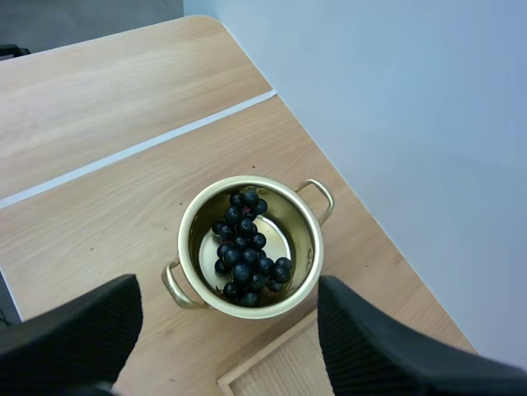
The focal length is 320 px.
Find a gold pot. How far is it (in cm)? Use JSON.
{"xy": [290, 226], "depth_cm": 42.1}
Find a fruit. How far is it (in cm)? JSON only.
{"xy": [258, 241], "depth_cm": 38.2}
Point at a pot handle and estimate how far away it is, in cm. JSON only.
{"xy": [323, 189], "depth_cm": 38.2}
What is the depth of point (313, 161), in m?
0.509
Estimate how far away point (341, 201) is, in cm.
48.9
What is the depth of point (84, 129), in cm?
45.3
